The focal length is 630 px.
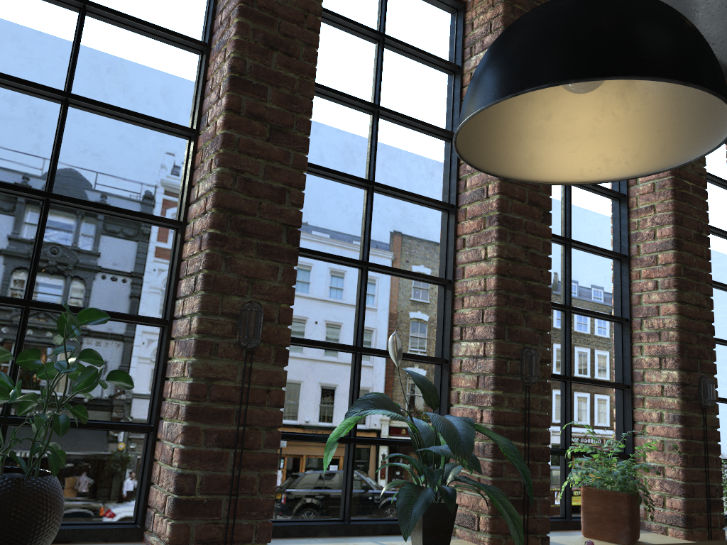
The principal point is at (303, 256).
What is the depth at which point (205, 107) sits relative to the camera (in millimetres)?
2209

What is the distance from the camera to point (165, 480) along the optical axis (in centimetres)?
184

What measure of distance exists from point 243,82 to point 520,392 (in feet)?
5.18

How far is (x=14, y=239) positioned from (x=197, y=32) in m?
1.01

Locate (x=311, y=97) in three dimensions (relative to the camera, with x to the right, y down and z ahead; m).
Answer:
(0.02, -0.55, 2.18)

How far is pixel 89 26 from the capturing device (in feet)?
6.99

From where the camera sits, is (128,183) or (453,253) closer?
(128,183)

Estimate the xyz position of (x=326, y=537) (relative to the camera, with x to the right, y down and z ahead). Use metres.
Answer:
(0.08, 1.00, 2.22)

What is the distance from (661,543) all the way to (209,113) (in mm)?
2618

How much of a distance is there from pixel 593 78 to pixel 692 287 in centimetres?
260

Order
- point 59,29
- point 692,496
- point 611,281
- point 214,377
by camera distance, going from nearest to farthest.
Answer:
point 214,377 < point 59,29 < point 692,496 < point 611,281

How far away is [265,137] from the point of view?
208 cm

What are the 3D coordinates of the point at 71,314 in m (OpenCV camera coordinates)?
(-0.59, 0.15, 1.58)

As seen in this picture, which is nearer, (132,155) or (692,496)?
(132,155)

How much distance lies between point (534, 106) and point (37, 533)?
1606 millimetres

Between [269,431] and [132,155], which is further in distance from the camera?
[132,155]

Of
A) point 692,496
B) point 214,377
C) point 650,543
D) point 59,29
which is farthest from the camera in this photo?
point 692,496

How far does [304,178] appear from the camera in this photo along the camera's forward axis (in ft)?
6.95

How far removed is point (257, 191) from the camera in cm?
202

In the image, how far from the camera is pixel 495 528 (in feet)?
7.54

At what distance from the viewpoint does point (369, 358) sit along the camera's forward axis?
97.9 inches

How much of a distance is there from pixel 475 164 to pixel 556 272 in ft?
6.09

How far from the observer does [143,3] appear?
2239 millimetres
